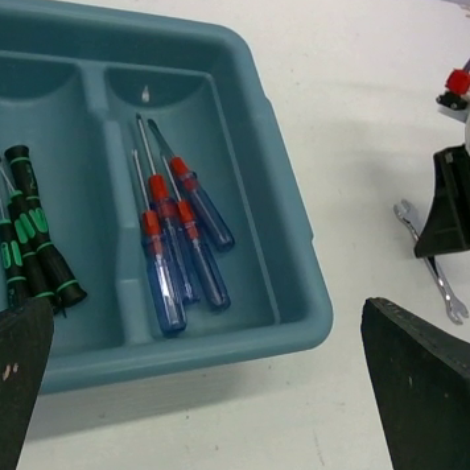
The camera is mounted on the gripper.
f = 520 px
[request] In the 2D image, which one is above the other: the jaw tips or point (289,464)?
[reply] the jaw tips
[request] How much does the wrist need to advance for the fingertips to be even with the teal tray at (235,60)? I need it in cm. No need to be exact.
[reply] around 33 cm
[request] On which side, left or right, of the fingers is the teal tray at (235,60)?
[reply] right
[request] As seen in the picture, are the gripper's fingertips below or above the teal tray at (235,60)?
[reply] below
